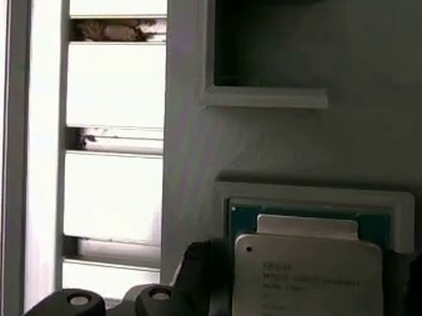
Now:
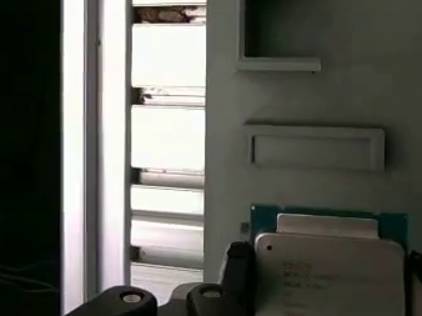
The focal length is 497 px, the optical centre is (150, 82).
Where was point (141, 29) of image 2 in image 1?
[81, 48]
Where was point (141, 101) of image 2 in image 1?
[81, 145]
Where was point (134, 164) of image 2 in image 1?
[66, 231]
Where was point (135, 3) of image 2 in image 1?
[74, 14]
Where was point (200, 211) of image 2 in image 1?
hidden
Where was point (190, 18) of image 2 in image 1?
[147, 35]
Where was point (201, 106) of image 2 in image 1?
[159, 154]
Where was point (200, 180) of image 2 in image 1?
[156, 253]
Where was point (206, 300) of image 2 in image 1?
on the gripper
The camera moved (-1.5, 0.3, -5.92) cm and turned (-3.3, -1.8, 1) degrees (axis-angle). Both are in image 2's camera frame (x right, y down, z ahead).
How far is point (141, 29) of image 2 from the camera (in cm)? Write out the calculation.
Match in image 1: (81, 48)
Lens distortion: small
Corrected for the turn = (81, 48) rotated by (3.3, 1.8, -1) degrees = (96, 20)
Shift in x = 96 - 141 = -45 px
Pixels from centre = 96 - 150 = -54 px
Depth = (focal length * move right - pixels from centre * move ahead) / shift = (497 * (-1.5) - (-54) * (-5.92)) / (-45) = (-745.5 - 319.68) / (-45) = -1065.18 / (-45) = 23.7 cm
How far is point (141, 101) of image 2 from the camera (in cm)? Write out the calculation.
Match in image 1: (81, 145)
Lens distortion: small
Corrected for the turn = (81, 145) rotated by (3.3, 1.8, -1) degrees = (98, 117)
Shift in x = 98 - 141 = -43 px
Pixels from centre = 98 - 150 = -52 px
Depth = (focal length * move right - pixels from centre * move ahead) / shift = (497 * (-1.5) - (-52) * (-5.92)) / (-43) = (-745.5 - 307.84) / (-43) = -1053.34 / (-43) = 24.5 cm
